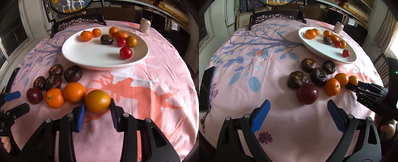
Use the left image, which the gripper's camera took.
Give me the width of the yellow-orange fruit @ (97, 101), please. (Unit: millimeters) Leave out the unit.
=> 37
I'd like to know which is nearer the camera: the white plate @ (87, 58) or the yellow-orange fruit @ (97, 101).
=> yellow-orange fruit
Who's closer to the camera, the black stand @ (75, 18) or the drink can @ (145, 25)?
=> drink can
